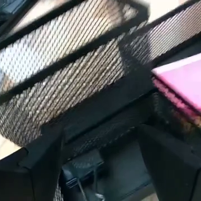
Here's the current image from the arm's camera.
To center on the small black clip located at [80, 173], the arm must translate left.
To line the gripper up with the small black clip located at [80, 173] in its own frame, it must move 4.6 cm down.
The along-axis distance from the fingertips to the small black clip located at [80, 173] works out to 1.8 cm.
